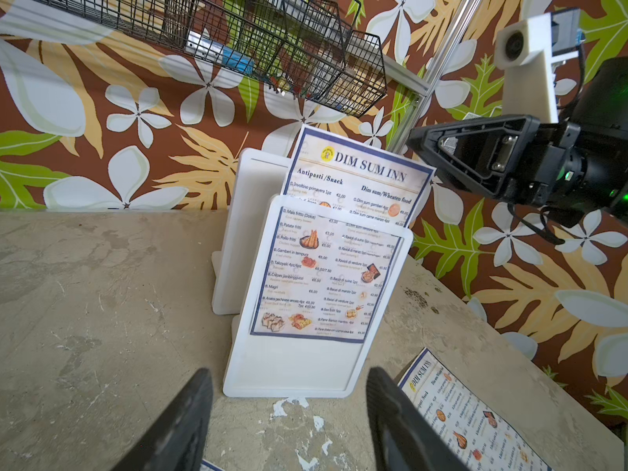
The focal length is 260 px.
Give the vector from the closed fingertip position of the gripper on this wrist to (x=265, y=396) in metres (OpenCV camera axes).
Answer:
(-0.050, 0.126, 0.210)

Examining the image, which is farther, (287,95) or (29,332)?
(287,95)

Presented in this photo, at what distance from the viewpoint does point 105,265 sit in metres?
0.351

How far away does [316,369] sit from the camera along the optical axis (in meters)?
0.318

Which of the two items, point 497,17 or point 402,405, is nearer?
point 402,405

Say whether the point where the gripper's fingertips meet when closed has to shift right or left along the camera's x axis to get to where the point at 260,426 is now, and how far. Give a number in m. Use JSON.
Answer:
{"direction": "left", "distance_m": 0.052}

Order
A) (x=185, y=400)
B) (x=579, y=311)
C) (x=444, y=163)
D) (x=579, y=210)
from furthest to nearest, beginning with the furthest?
(x=579, y=311), (x=579, y=210), (x=444, y=163), (x=185, y=400)

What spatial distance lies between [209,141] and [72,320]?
365 mm

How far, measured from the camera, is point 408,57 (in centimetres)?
70.3

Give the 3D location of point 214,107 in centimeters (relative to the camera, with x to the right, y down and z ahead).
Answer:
(-19.2, -22.8, 48.5)

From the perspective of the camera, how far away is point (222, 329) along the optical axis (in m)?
0.353

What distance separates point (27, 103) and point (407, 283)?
76.0 centimetres

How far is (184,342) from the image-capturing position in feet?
1.038

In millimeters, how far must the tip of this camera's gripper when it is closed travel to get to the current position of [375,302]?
233

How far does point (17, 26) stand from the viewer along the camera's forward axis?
292 mm

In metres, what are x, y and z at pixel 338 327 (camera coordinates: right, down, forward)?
(0.026, 0.100, 0.309)

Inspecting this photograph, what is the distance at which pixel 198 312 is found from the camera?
0.357 metres

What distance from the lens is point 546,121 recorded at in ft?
0.791

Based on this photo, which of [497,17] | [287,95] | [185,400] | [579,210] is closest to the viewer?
[185,400]

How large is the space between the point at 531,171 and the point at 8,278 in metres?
0.553

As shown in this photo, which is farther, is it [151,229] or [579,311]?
[579,311]

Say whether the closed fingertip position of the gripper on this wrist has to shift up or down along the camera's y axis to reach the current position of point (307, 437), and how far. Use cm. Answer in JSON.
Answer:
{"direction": "down", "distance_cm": 16.0}

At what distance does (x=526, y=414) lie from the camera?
473 mm

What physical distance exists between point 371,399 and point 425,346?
18.47 inches

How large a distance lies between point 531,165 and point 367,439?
0.319m

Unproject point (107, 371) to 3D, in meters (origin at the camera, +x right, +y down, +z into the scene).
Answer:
(-0.215, 0.132, 0.258)

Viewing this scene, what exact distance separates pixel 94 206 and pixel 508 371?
0.840 m
